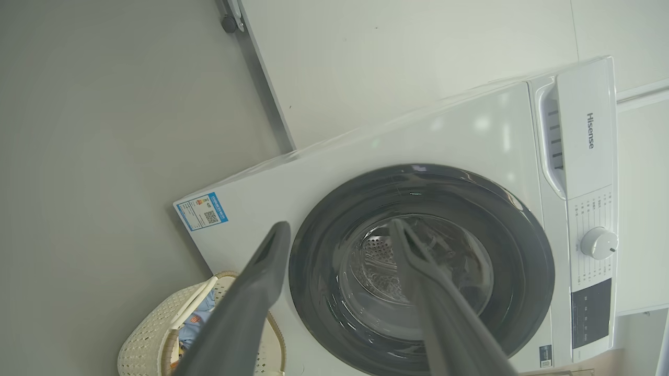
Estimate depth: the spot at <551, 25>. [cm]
About 75.8 centimetres

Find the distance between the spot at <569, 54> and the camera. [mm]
About 775 millimetres

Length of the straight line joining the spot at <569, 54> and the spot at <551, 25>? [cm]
About 11.1 centimetres

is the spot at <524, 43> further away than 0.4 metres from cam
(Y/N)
Y

